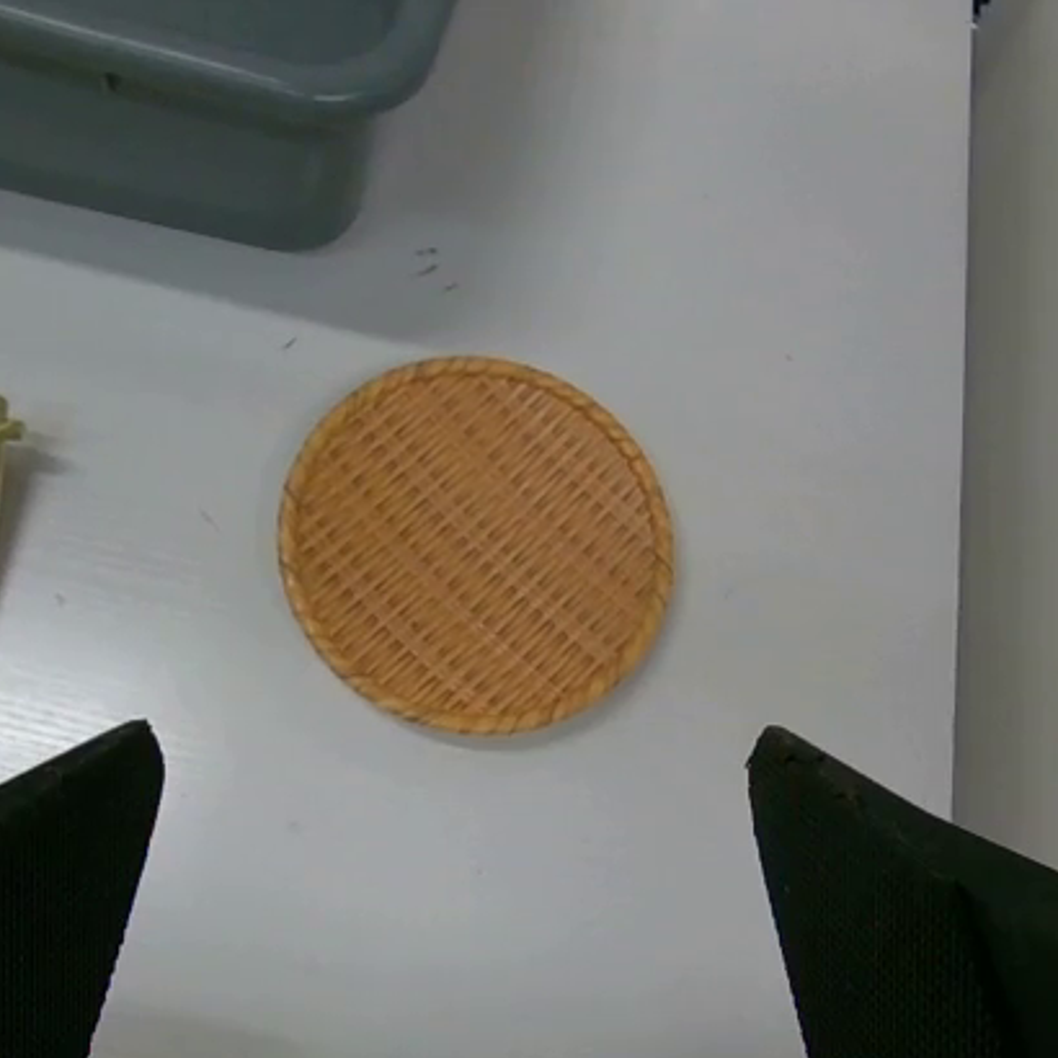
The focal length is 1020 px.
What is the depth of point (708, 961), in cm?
43.8
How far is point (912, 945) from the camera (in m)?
0.091
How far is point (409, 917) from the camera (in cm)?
42.4
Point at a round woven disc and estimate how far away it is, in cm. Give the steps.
Location: (473, 514)
Edge pixels: (337, 408), (612, 683)
Size in pixels = √((612 − 337)² + (683 − 408)²) = 389 px
Actual size ≈ 17.3 cm
Distance = focal length × actual size / size in pixels = 1020 × 17.3 / 389 = 45.4 cm
